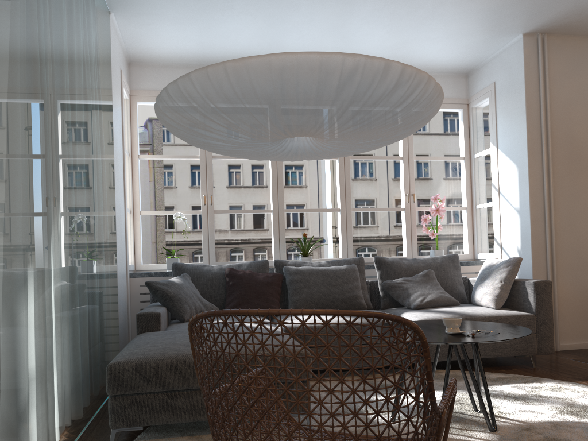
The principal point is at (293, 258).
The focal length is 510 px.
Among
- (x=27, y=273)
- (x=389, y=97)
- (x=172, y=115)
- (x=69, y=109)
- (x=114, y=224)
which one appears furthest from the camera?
(x=114, y=224)

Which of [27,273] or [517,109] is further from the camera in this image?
[517,109]

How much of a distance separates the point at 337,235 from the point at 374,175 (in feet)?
24.7

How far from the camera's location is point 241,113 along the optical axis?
86.6 inches

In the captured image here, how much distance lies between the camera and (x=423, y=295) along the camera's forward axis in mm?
4168

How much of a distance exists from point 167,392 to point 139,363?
0.19 metres

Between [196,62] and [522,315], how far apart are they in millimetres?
3647

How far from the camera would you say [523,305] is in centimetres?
393

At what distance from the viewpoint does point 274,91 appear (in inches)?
80.6

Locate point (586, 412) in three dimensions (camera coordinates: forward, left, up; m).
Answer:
(2.64, -1.52, -0.80)

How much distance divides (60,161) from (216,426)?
1592mm

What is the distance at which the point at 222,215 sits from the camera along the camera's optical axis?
2379 inches

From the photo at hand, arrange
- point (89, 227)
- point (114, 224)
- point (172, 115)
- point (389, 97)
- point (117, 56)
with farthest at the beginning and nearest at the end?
point (117, 56) > point (114, 224) > point (89, 227) > point (172, 115) > point (389, 97)

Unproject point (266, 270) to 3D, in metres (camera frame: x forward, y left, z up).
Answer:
(4.37, 0.24, -0.10)

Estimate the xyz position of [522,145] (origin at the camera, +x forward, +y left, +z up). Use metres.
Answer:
(4.52, -2.03, 1.01)

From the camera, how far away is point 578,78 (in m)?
4.55

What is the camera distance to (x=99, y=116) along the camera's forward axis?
3310 mm

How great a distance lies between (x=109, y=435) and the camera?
8.37 feet

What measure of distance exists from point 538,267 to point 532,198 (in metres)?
0.61

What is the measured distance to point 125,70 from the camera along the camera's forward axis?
180 inches

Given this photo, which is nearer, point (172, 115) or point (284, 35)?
point (172, 115)

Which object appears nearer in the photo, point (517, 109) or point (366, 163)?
point (517, 109)

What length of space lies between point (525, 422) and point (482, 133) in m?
30.1
